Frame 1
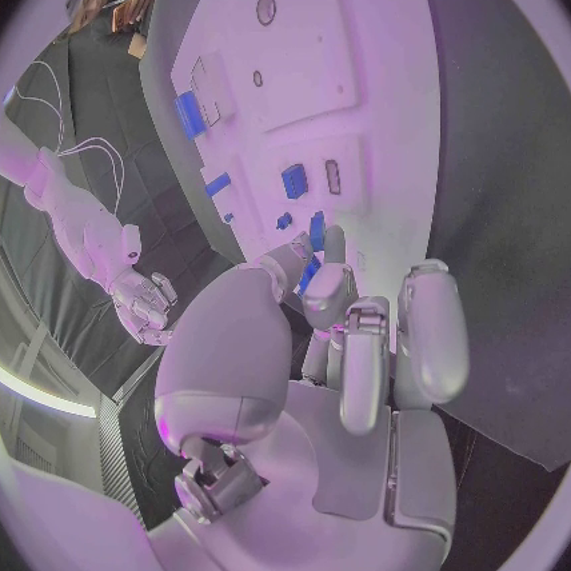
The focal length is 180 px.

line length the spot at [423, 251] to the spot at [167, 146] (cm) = 70.8
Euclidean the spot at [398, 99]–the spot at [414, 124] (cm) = 1.5
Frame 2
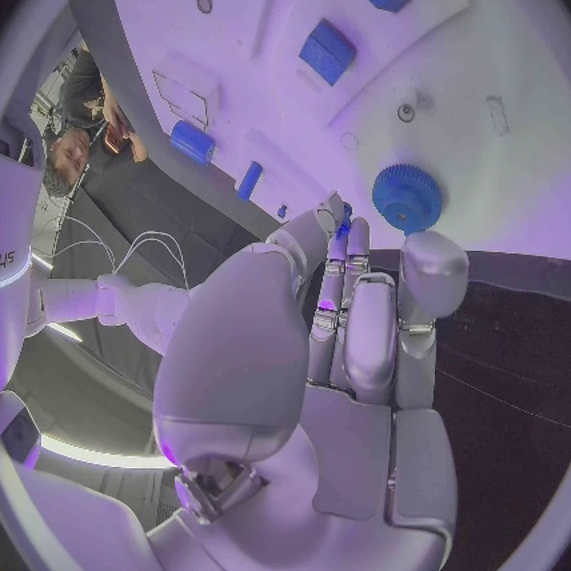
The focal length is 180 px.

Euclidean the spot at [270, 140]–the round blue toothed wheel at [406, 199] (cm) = 13.6
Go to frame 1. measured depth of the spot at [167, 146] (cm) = 46.6
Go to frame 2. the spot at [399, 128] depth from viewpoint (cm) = 8.5
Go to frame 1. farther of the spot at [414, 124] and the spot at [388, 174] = spot at [388, 174]
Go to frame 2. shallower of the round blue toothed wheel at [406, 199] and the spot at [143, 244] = round blue toothed wheel at [406, 199]
